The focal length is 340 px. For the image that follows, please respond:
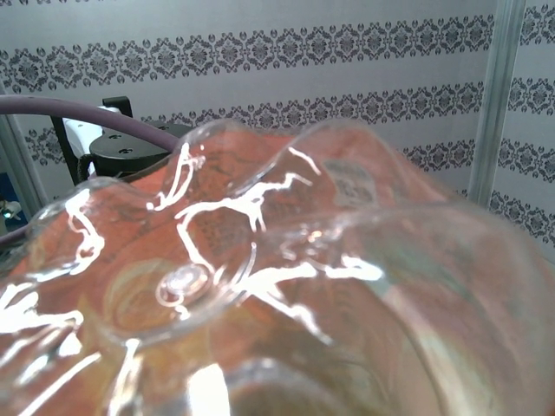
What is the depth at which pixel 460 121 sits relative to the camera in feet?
2.65

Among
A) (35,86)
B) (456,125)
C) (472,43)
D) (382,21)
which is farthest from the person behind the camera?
(456,125)

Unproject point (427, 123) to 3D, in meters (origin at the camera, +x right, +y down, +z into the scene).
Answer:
(0.349, -0.206, 0.792)

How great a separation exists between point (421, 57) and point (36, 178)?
2.740ft

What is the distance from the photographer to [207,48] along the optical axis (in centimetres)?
63.8

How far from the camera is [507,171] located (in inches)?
31.78

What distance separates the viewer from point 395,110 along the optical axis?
764 millimetres

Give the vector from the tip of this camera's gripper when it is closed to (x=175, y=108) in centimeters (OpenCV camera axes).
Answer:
(-20.1, -23.8, 57.5)

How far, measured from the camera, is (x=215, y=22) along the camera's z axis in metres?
0.62

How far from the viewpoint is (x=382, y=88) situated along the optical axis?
73.8cm

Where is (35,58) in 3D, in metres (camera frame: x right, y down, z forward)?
(-0.423, -0.268, 0.591)

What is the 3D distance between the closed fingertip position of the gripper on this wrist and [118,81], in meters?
0.67

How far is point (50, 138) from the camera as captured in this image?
64.8cm

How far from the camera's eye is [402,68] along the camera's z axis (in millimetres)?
729

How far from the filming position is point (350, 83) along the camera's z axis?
28.34 inches

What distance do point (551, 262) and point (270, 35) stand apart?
746 mm

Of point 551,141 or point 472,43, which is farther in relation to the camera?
point 472,43

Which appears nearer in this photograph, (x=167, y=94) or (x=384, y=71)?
(x=167, y=94)

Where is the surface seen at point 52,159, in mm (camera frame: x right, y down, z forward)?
(-442, -103, 663)

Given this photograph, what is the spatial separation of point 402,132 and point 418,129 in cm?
4.0

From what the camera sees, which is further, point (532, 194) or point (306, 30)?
point (532, 194)

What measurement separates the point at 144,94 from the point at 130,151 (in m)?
0.55

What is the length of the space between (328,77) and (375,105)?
0.414 feet

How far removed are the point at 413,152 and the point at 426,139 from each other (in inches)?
1.67

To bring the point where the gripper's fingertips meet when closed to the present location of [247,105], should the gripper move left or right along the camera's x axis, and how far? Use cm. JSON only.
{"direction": "left", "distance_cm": 6.2}

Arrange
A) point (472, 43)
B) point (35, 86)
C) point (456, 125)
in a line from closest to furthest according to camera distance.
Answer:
point (35, 86) → point (472, 43) → point (456, 125)
